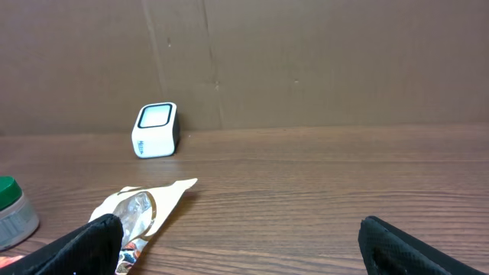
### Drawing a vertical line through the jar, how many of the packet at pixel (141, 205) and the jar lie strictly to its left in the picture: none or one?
None

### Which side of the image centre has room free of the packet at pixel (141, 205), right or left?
Right

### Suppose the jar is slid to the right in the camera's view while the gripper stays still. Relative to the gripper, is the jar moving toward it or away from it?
Toward it

